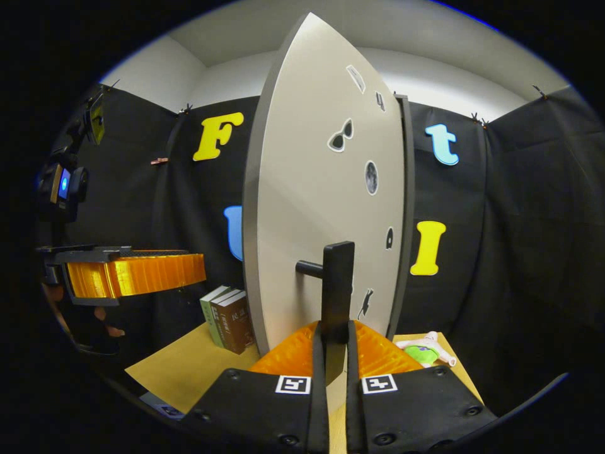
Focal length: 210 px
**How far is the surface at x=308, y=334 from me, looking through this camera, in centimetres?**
11.5 centimetres

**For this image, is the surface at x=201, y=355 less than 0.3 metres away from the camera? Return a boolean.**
false

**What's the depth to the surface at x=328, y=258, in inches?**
4.6 inches

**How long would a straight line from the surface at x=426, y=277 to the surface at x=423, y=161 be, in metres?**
0.665 metres

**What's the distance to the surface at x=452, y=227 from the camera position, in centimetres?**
80.8 centimetres

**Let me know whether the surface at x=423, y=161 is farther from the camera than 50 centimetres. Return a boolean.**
true

